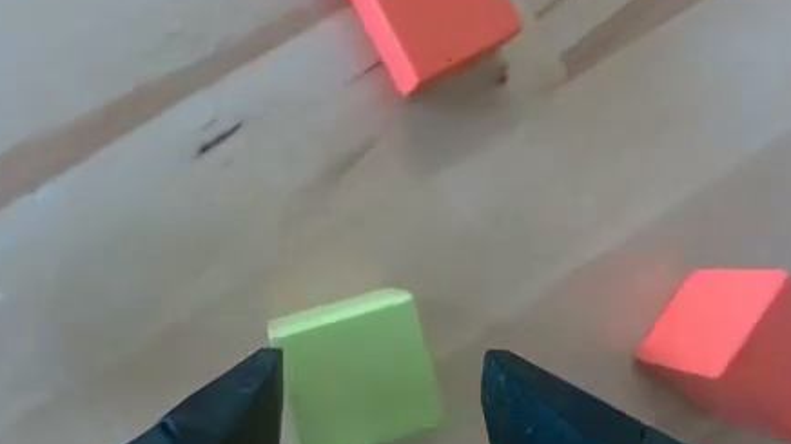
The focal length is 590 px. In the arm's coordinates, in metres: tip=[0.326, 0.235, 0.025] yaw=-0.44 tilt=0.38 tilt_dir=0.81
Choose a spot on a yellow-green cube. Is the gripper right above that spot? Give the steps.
Yellow-green cube: at (354, 377)
Spot straight below the gripper: (384, 371)
Gap right in the image ≈ -0.006 m
Gap up in the image ≈ -0.001 m
Image right, in the arm's axes = (cos(yaw), sin(yaw)) = (cos(-0.44), sin(-0.44)) = (0.905, -0.426)
Image up, in the arm's axes = (-sin(yaw), cos(yaw)) = (0.426, 0.905)
Move = gap right · image right + gap up · image up = -0.006 · (0.905, -0.426) + (-0.001) · (0.426, 0.905) = (-0.006, 0.002) m
Goal = tip + move = (0.326, 0.235) + (-0.006, 0.002) = (0.320, 0.237) m
Distance to move = √((-0.006)² + 0.002²) = 0.006 m
Lined up (within 0.02 m)? 0.006 < 0.02, so yes
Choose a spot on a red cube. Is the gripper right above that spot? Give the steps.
Red cube: at (753, 348)
Spot straight below the gripper: (384, 371)
Gap right in the image ≈ 0.084 m
Gap up in the image ≈ 0.003 m
Image right, in the arm's axes = (cos(yaw), sin(yaw)) = (cos(-0.44), sin(-0.44)) = (0.905, -0.426)
Image up, in the arm's axes = (-sin(yaw), cos(yaw)) = (0.426, 0.905)
Move = gap right · image right + gap up · image up = 0.084 · (0.905, -0.426) + 0.003 · (0.426, 0.905) = (0.077, -0.033) m
Goal = tip + move = (0.326, 0.235) + (0.077, -0.033) = (0.403, 0.202) m
Distance to move = √(0.077² + (-0.033)²) = 0.084 m
Lined up (within 0.02 m)? 0.084 ≥ 0.02, so no
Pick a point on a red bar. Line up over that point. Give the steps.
Red bar: at (421, 11)
Spot straight below the gripper: (384, 371)
Gap right in the image ≈ 0.012 m
Gap up in the image ≈ 0.080 m
Image right, in the arm's axes = (cos(yaw), sin(yaw)) = (cos(-0.44), sin(-0.44)) = (0.905, -0.426)
Image up, in the arm's axes = (-sin(yaw), cos(yaw)) = (0.426, 0.905)
Move = gap right · image right + gap up · image up = 0.012 · (0.905, -0.426) + 0.080 · (0.426, 0.905) = (0.045, 0.067) m
Goal = tip + move = (0.326, 0.235) + (0.045, 0.067) = (0.371, 0.302) m
Distance to move = √(0.045² + 0.067²) = 0.081 m
Lined up before the move (within 0.02 m)? 0.081 ≥ 0.02, so no
